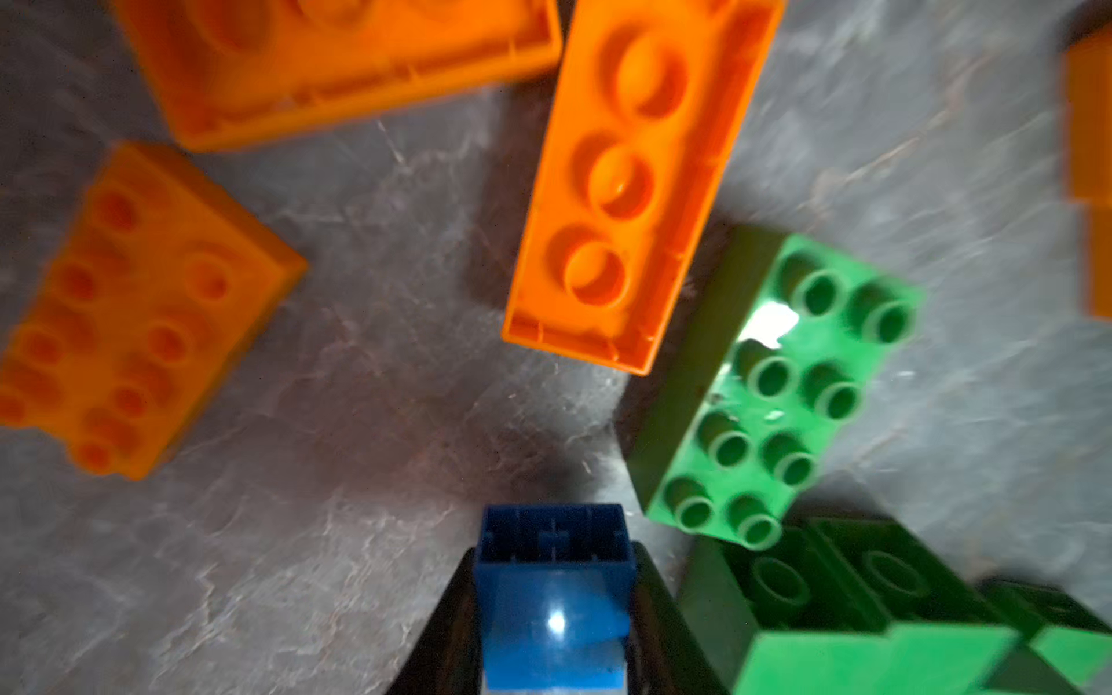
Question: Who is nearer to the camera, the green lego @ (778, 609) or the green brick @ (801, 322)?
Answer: the green brick

